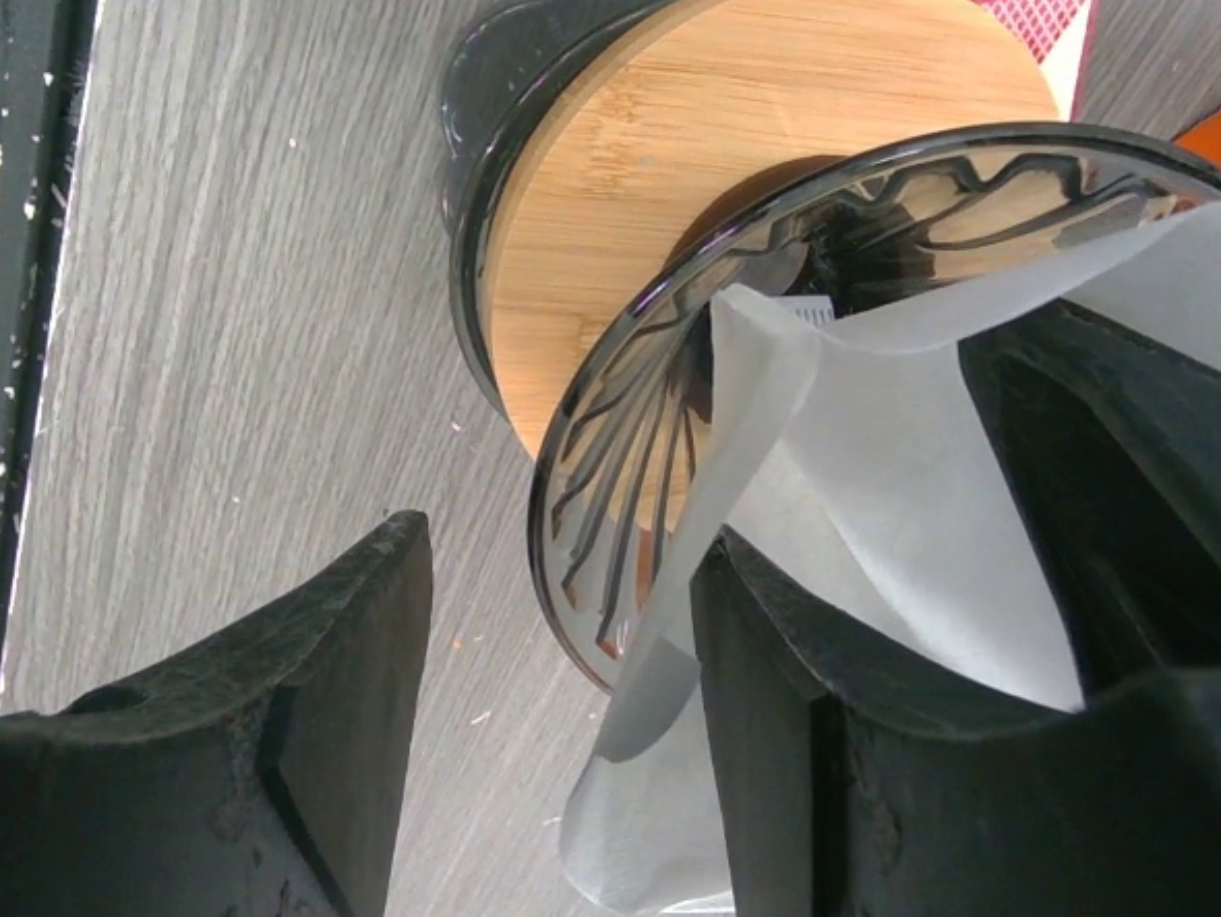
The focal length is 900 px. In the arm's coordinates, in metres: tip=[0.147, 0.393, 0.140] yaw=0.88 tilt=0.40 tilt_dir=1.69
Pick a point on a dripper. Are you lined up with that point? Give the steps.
Dripper: at (640, 421)
Going straight down, the gripper lands at: (555, 531)
Offset right in the picture ~ 0.016 m
Offset up in the picture ~ 0.017 m
Picture right, in the arm's axes = (cos(yaw), sin(yaw)) = (cos(0.88), sin(0.88)) = (0.637, 0.771)
Picture up, in the arm's axes = (-sin(yaw), cos(yaw)) = (-0.771, 0.637)
Move = offset right * picture right + offset up * picture up = 0.016 * (0.637, 0.771) + 0.017 * (-0.771, 0.637) = (-0.003, 0.023) m
Goal = tip + move = (0.147, 0.393) + (-0.003, 0.023) = (0.144, 0.416) m
Length of the move = sqrt((-0.003)**2 + 0.023**2) = 0.023 m
Lined up (within 0.02 m)? 0.023 >= 0.02, so no
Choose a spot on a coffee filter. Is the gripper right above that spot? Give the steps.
Coffee filter: at (890, 483)
Going straight down, the gripper lands at: (555, 531)
Offset right in the picture ~ 0.042 m
Offset up in the picture ~ 0.022 m
Picture right, in the arm's axes = (cos(yaw), sin(yaw)) = (cos(0.88), sin(0.88)) = (0.637, 0.771)
Picture up, in the arm's axes = (-sin(yaw), cos(yaw)) = (-0.771, 0.637)
Move = offset right * picture right + offset up * picture up = 0.042 * (0.637, 0.771) + 0.022 * (-0.771, 0.637) = (0.010, 0.046) m
Goal = tip + move = (0.147, 0.393) + (0.010, 0.046) = (0.157, 0.439) m
Length of the move = sqrt(0.010**2 + 0.046**2) = 0.047 m
Lined up (within 0.02 m)? 0.047 >= 0.02, so no
